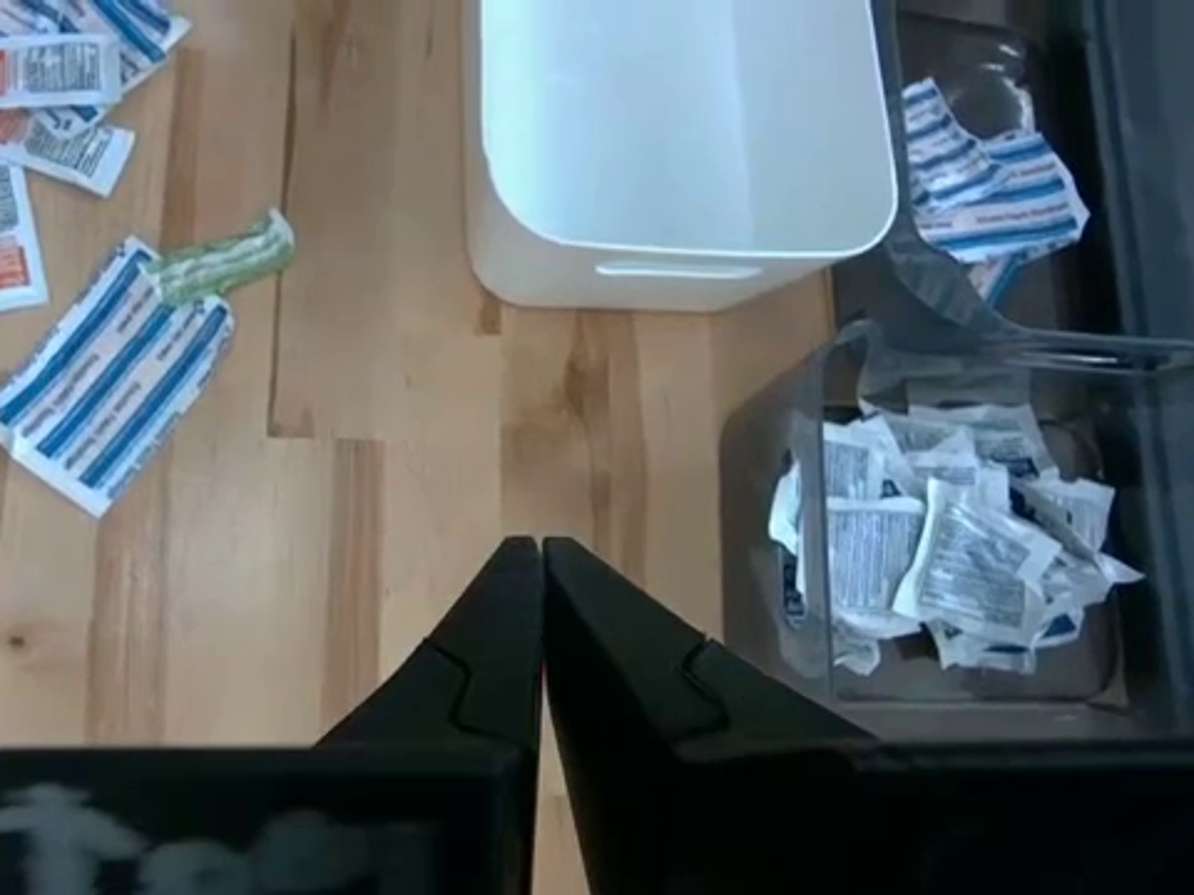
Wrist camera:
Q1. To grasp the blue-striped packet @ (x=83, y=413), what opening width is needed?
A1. ~2.9 inches

